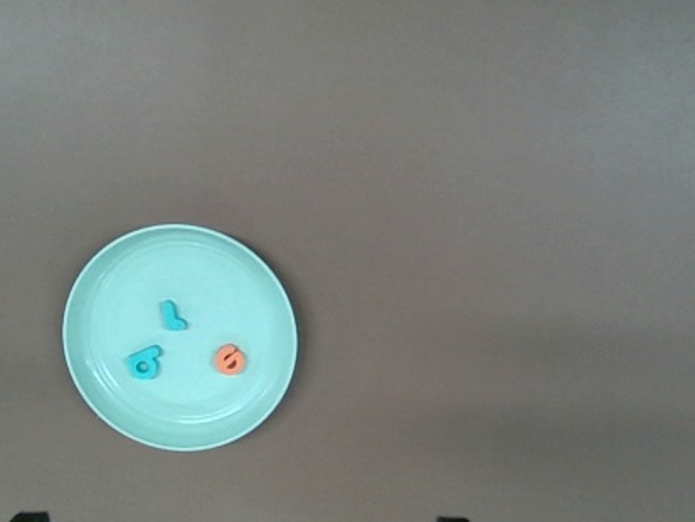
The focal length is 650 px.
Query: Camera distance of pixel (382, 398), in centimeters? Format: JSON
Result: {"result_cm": 57.7}
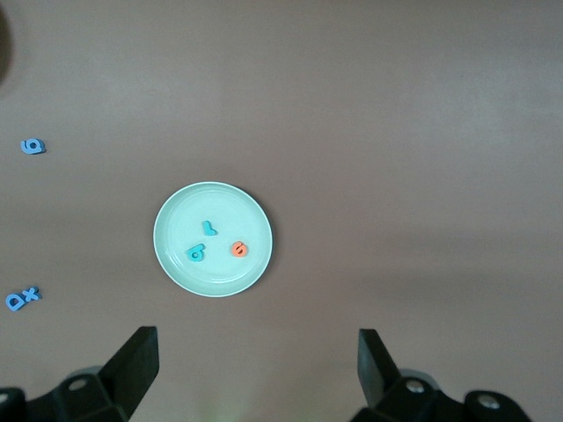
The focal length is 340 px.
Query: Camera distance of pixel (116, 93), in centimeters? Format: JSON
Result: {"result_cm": 54.8}
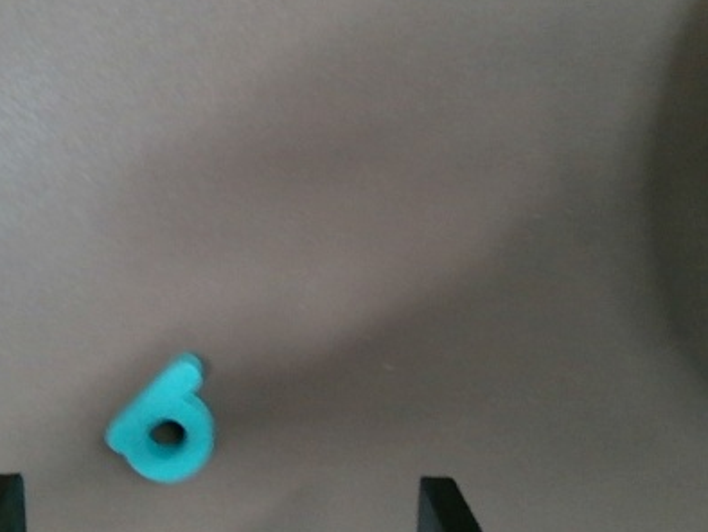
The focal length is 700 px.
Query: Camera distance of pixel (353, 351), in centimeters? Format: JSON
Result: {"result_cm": 19.4}
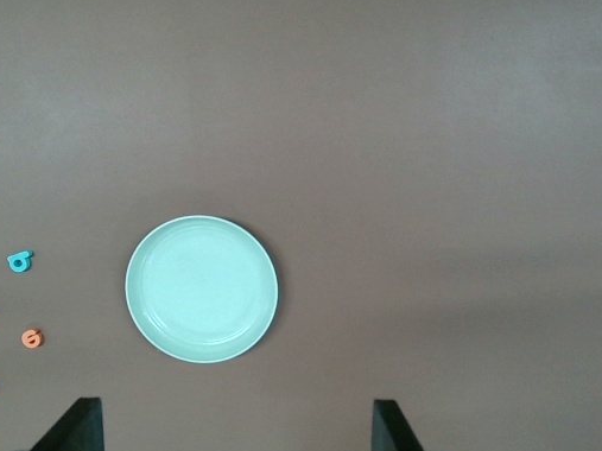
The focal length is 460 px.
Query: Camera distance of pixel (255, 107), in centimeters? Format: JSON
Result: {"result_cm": 58.0}
